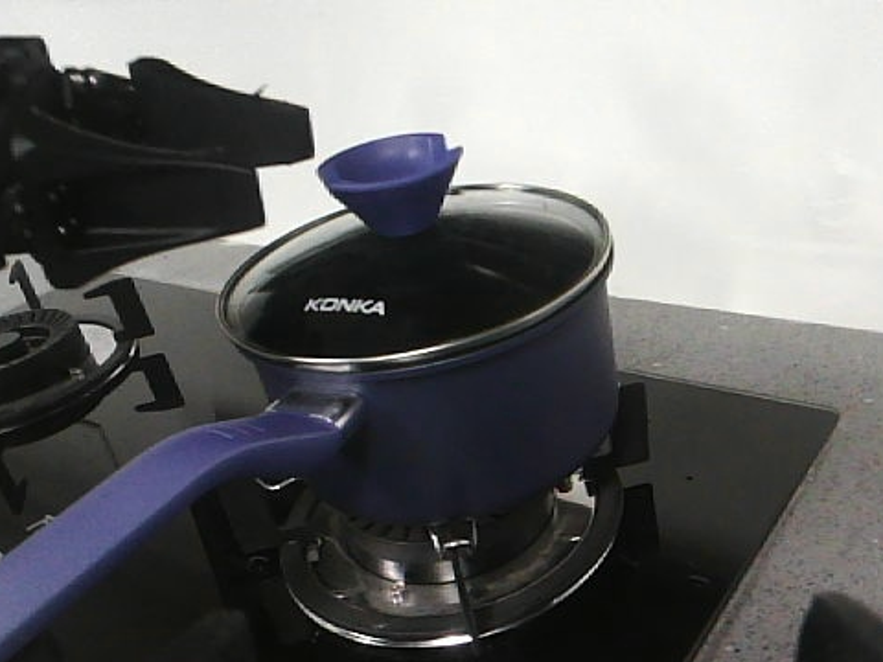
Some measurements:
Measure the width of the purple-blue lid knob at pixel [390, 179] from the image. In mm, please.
approx. 48 millimeters

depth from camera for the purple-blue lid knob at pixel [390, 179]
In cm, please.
approx. 39.8 centimeters

